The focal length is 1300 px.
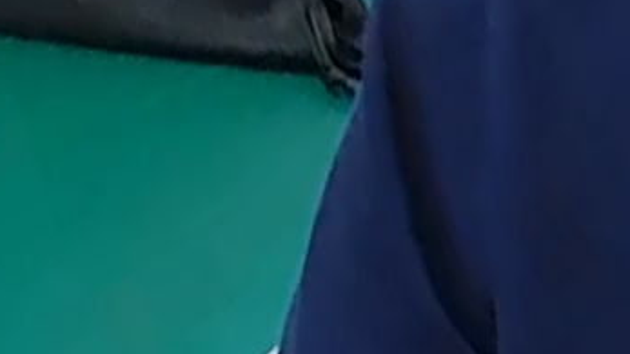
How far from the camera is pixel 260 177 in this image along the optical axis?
0.633 meters

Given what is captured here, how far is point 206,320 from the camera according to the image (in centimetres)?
64.4

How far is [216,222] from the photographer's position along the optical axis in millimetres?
636

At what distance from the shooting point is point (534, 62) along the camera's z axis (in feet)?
0.936

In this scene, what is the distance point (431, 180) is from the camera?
0.308m

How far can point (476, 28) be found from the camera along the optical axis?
0.962ft

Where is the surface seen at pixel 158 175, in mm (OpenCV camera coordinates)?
(-75, -1, 624)

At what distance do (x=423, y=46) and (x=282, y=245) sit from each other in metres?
0.353

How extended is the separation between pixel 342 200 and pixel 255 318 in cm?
31.6

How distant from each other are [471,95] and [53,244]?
0.372 meters

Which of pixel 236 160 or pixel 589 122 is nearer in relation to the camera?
pixel 589 122

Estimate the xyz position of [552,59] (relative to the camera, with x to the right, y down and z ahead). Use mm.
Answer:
(51, -26, 283)

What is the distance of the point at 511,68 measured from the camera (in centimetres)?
28.8

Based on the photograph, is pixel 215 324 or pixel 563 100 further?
pixel 215 324

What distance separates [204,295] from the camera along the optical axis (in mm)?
643

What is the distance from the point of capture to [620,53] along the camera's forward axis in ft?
0.912

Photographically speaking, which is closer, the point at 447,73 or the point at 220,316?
the point at 447,73

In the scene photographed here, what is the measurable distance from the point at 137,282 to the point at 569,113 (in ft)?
1.251

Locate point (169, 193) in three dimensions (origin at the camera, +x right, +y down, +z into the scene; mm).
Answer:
(-70, 8, 629)

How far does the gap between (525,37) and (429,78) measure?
2.6 cm

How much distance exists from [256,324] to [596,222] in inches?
15.35
